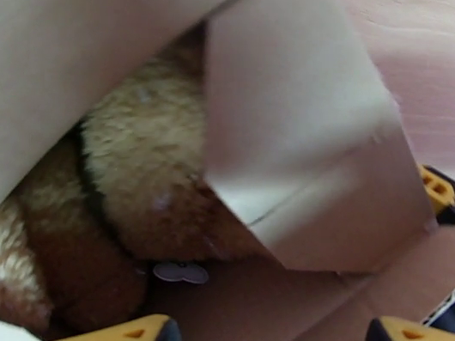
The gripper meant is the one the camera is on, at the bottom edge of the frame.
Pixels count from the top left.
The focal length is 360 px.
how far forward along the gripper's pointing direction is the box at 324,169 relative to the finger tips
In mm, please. 50
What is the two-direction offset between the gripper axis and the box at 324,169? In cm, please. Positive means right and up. (1.7, 2.4)
